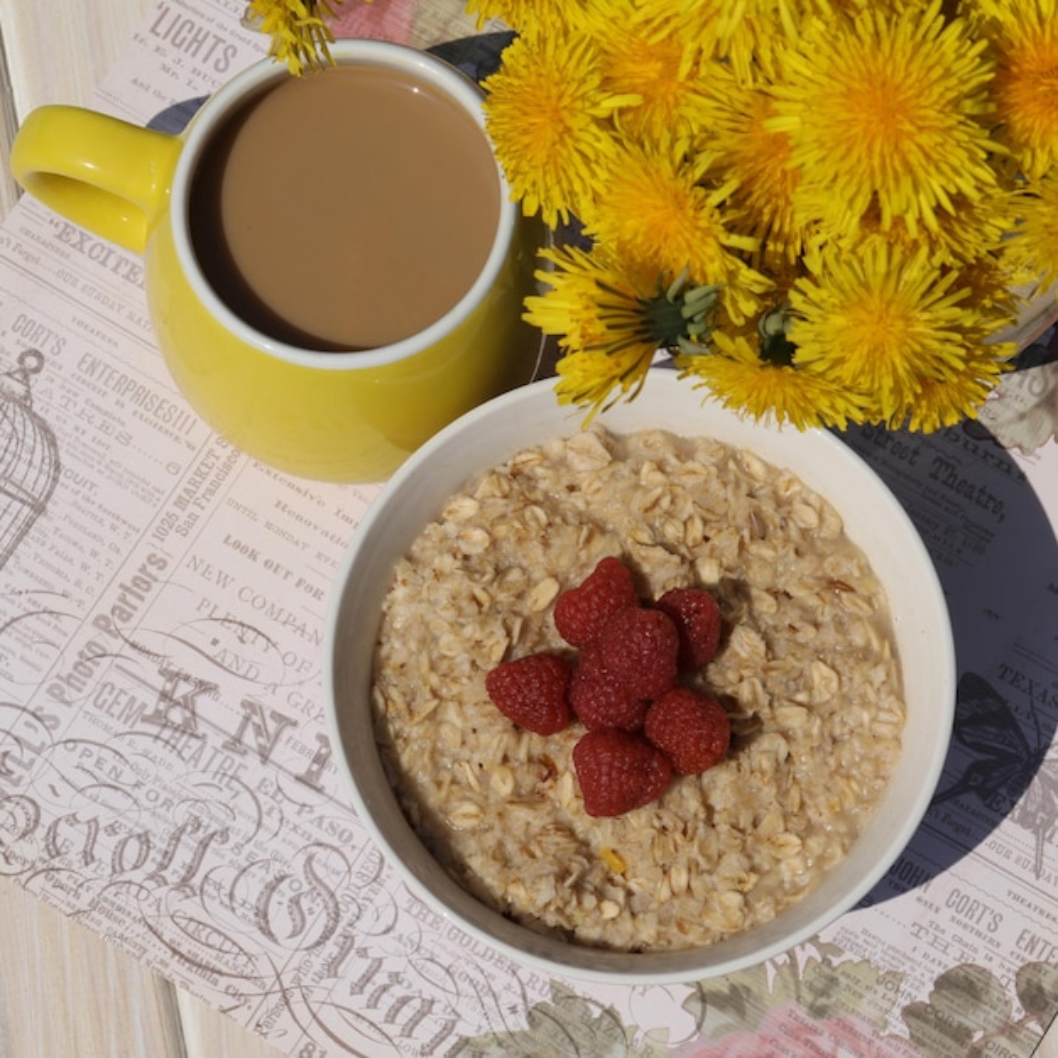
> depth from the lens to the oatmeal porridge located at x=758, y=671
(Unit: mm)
467 mm
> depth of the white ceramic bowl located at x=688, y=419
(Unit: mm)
485 mm
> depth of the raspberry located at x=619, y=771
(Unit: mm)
441 mm
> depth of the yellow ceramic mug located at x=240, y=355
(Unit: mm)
448 mm
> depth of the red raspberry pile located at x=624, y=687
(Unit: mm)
443 mm
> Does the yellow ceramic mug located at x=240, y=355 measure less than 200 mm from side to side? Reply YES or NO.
YES
